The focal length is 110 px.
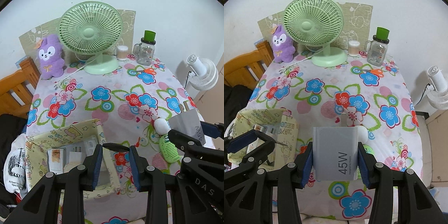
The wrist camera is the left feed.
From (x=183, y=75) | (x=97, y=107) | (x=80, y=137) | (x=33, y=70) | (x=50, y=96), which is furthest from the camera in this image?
(x=183, y=75)

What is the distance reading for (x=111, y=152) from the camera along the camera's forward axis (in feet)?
0.906

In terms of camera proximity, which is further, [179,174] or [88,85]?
[88,85]

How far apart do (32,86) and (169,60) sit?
0.966 m

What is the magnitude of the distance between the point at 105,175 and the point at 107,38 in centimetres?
41.0

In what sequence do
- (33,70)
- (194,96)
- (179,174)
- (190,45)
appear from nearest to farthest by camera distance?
(179,174) → (33,70) → (190,45) → (194,96)

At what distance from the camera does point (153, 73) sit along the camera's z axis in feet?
1.521

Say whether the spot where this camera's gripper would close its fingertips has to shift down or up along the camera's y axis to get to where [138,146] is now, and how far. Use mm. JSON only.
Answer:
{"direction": "down", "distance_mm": 52}

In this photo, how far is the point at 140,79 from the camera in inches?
17.16

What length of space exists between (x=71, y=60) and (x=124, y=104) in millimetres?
418

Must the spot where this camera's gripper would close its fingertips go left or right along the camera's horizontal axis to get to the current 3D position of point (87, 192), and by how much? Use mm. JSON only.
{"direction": "left", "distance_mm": 52}

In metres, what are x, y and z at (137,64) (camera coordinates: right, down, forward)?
(0.128, -0.248, 0.504)

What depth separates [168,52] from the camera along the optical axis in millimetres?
592

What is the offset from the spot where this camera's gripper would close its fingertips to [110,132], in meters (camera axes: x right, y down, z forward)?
(-0.008, 0.015, 0.182)

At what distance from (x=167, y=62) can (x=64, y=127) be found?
2.695ft

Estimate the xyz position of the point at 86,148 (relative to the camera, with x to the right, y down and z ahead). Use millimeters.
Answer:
(-65, 90, 246)

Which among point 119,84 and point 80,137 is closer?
point 80,137

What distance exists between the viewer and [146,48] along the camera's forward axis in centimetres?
42.0

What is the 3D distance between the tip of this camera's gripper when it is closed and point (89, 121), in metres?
0.110

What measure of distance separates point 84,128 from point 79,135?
0.090ft

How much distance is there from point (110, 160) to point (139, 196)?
154 millimetres

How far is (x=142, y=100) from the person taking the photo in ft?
1.220

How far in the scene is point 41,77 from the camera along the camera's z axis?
1.598 ft

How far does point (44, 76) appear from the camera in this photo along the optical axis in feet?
1.453

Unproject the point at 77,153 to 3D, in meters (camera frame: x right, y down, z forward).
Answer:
(-0.086, 0.102, 0.242)

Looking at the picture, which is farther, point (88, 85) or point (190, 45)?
point (190, 45)

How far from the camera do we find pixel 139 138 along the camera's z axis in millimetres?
295
